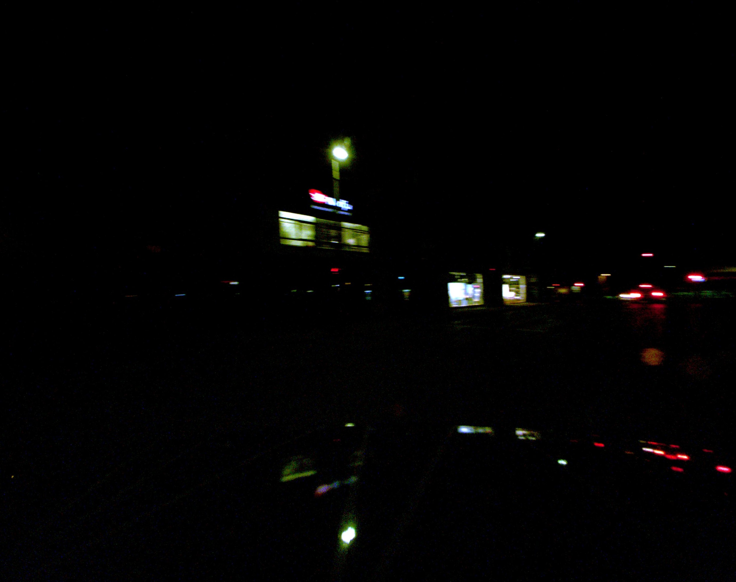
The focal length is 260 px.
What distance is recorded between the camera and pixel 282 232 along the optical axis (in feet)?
45.9

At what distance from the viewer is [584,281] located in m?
54.3

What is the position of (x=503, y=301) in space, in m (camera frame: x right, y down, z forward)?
(15.79, 0.93, 30.39)

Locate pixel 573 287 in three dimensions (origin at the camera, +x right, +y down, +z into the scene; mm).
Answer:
(44527, -1481, 56303)

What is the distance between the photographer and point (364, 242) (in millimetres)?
17357

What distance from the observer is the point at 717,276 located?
1571 inches

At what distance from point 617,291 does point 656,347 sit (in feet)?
295

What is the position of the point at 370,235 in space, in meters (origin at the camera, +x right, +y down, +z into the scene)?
(0.10, -3.99, 17.74)

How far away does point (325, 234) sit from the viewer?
618 inches

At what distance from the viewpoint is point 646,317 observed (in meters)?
13.9

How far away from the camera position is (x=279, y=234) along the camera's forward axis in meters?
13.8

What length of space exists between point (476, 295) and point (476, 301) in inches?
36.7

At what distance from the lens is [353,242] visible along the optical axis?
1703cm

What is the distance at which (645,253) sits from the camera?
34841mm
